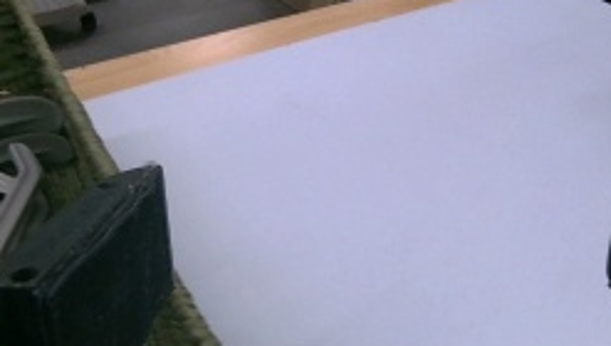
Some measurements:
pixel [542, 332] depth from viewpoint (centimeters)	28.0
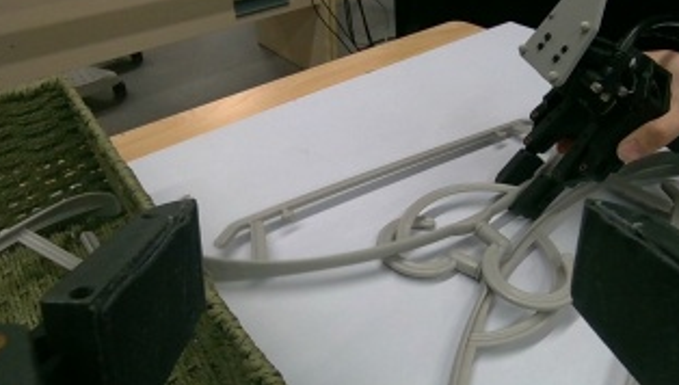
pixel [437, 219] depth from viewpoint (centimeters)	37.9
